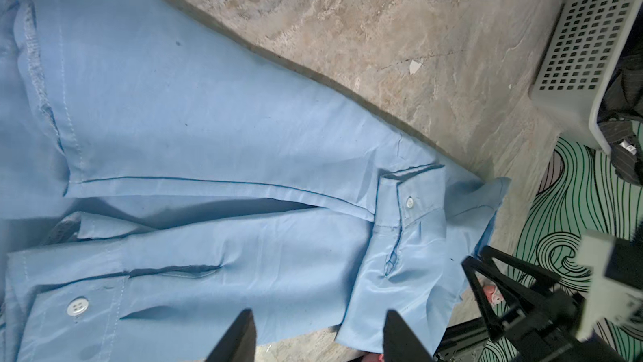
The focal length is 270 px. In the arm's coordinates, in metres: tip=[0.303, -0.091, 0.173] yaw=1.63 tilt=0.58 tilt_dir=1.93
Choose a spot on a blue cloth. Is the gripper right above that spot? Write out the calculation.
Blue cloth: at (171, 183)
Spot straight below the gripper: (212, 180)
Offset right in the picture: about -0.029 m
Offset up in the picture: about 0.004 m
Picture right, in the arm's axes = (cos(yaw), sin(yaw)) = (cos(1.63), sin(1.63)) = (-0.059, 0.998)
Picture up, in the arm's axes = (-sin(yaw), cos(yaw)) = (-0.998, -0.059)
Move = offset right * picture right + offset up * picture up = -0.029 * (-0.059, 0.998) + 0.004 * (-0.998, -0.059) = (-0.002, -0.029) m
New position = tip + move = (0.303, -0.091) + (-0.002, -0.029) = (0.301, -0.120) m
Distance to move = sqrt((-0.002)^2 + (-0.029)^2) = 0.029 m
Lined up (within 0.02 m)? 0.029 >= 0.02, so no
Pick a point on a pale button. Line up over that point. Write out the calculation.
Pale button: at (79, 305)
Spot straight below the gripper: (212, 180)
Offset right in the picture: about -0.096 m
Offset up in the picture: about -0.062 m
Picture right, in the arm's axes = (cos(yaw), sin(yaw)) = (cos(1.63), sin(1.63)) = (-0.059, 0.998)
Picture up, in the arm's axes = (-sin(yaw), cos(yaw)) = (-0.998, -0.059)
Move = offset right * picture right + offset up * picture up = -0.096 * (-0.059, 0.998) + (-0.062) * (-0.998, -0.059) = (0.068, -0.092) m
New position = tip + move = (0.303, -0.091) + (0.068, -0.092) = (0.371, -0.183) m
Distance to move = sqrt(0.068^2 + (-0.092)^2) = 0.114 m
Already lined up (within 0.02 m)? 0.114 >= 0.02, so no
